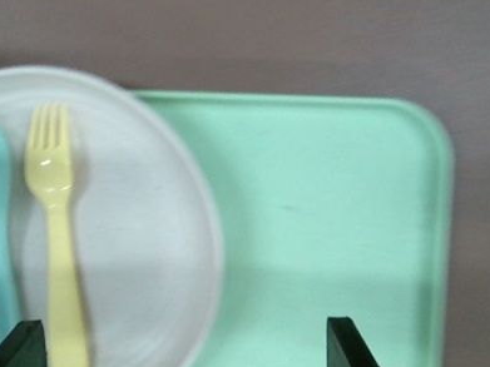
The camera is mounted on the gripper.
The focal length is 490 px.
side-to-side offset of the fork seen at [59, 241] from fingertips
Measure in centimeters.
left: 7.9 centimeters
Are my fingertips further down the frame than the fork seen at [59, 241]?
yes
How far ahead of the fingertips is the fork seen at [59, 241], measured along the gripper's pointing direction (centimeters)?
11.2 centimeters
